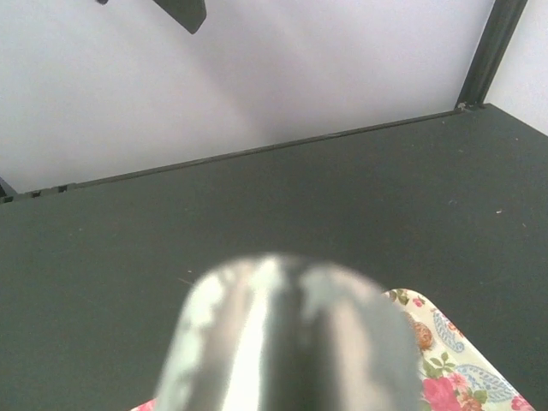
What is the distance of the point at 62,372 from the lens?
0.837ft

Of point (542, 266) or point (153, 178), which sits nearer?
point (542, 266)

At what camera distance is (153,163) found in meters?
0.506

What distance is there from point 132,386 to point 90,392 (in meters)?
0.028

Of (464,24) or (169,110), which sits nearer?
(169,110)

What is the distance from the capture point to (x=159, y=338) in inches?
10.91

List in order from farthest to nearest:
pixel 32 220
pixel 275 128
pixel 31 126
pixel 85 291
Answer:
pixel 275 128 → pixel 31 126 → pixel 32 220 → pixel 85 291

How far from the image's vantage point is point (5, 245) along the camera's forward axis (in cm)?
34.2

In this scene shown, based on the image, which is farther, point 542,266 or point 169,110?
point 169,110

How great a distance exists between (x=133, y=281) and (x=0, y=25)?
288mm

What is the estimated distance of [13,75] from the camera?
0.383 meters

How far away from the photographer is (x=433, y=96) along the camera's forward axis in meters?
0.620

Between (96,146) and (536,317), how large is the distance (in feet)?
1.621

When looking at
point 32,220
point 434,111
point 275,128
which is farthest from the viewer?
point 434,111

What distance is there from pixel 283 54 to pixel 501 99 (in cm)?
37.8

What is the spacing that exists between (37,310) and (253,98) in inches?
13.80

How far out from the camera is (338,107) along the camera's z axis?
1.836ft

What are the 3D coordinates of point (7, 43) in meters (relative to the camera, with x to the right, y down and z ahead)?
(-0.271, -0.165, 0.364)

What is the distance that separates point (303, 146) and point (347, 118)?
0.440 ft

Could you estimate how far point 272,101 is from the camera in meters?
0.513

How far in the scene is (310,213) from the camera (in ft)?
1.271

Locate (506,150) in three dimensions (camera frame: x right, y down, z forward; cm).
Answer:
(30.2, -7.2, 49.1)

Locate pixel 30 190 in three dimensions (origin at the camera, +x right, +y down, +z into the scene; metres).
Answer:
(-0.317, -0.019, 0.467)
